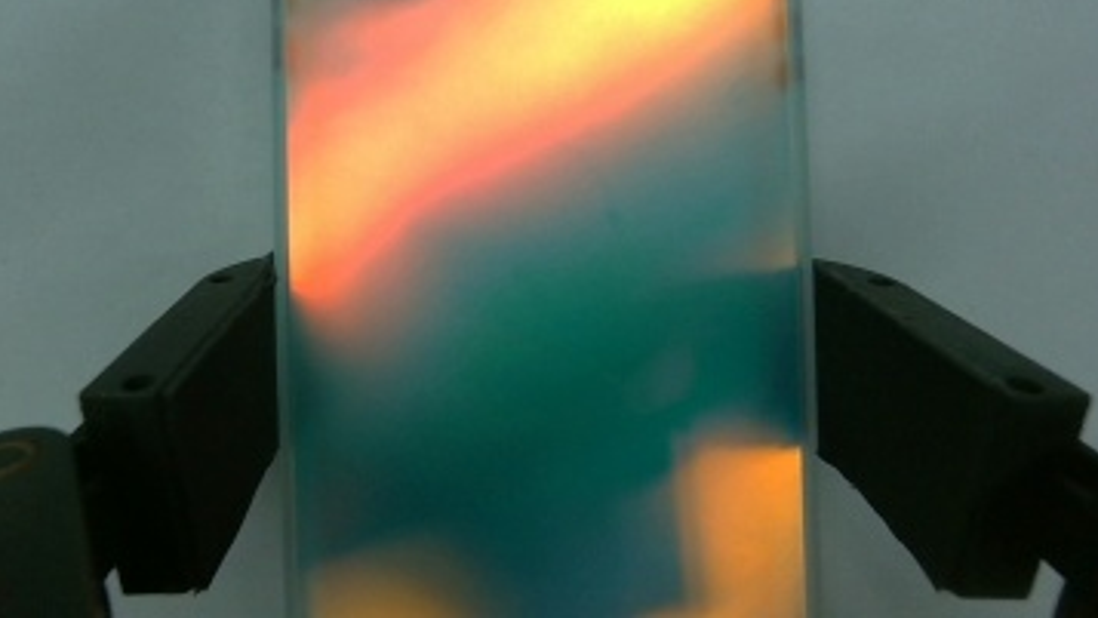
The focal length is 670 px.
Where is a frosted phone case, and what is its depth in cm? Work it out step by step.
Location: (542, 149)
Endpoints: (287, 249), (804, 249)
Span in pixels = 804 - 287 = 517 px
True span ≈ 6.7 cm
Distance from the camera = focal length * true span / span in pixels = 670 * 6.7 / 517 = 8.7 cm
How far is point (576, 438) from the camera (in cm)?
8.6
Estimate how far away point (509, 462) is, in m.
0.086
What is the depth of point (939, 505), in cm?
6.6
